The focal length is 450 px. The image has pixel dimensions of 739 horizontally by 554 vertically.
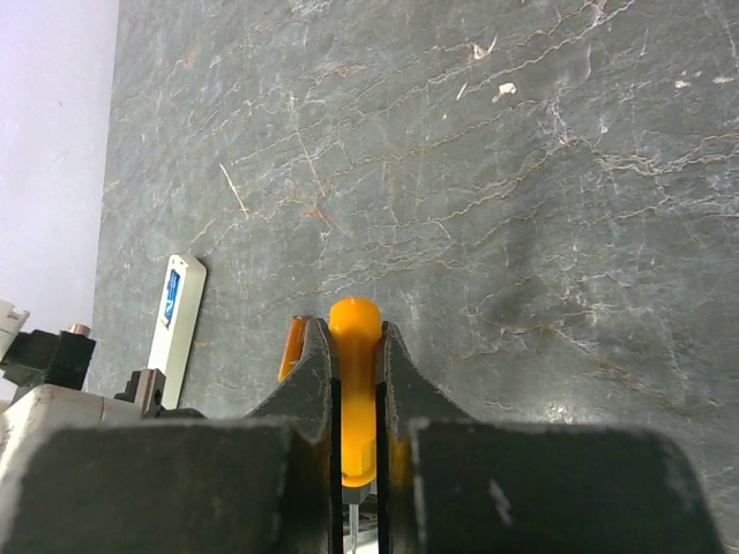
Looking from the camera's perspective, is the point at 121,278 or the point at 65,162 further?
the point at 65,162

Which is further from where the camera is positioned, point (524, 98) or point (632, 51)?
point (524, 98)

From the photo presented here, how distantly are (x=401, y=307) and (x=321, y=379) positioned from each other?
12.5cm

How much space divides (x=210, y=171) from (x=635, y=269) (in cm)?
33.3

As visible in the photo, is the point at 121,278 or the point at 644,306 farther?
the point at 121,278

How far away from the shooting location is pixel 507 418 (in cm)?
18.3

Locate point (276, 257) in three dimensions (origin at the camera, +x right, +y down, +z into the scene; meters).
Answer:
(-0.061, -0.013, 0.305)

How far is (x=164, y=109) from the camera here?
464mm

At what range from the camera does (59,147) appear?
0.630 meters

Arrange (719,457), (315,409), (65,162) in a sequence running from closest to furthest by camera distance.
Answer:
(315,409) → (719,457) → (65,162)

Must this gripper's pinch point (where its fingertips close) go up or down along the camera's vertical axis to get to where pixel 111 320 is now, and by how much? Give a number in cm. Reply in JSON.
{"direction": "down", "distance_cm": 3.5}

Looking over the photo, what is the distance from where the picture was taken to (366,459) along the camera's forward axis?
15.4cm

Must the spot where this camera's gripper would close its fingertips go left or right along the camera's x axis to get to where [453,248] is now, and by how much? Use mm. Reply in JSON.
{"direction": "right", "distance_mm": 41}

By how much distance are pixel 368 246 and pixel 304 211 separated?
6.4cm

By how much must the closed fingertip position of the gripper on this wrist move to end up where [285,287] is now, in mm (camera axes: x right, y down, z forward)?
(-51, -11, 147)

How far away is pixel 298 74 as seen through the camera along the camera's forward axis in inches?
11.70

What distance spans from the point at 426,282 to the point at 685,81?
12.2 cm

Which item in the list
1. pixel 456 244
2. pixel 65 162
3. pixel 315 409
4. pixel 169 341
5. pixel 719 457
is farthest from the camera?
pixel 65 162

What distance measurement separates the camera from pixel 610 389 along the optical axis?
156 mm

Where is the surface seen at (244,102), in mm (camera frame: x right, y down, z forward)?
(-95, -136, 347)

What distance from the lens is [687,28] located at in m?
0.145

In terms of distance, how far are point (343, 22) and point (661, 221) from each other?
21.1cm

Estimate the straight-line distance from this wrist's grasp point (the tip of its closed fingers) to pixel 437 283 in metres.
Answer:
0.072

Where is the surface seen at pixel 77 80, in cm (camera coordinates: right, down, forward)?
(-41.3, -28.2, 63.6)

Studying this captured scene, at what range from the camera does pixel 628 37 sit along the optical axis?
0.157 m

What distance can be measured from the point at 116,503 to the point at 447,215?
0.191 m

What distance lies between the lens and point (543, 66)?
7.03 inches
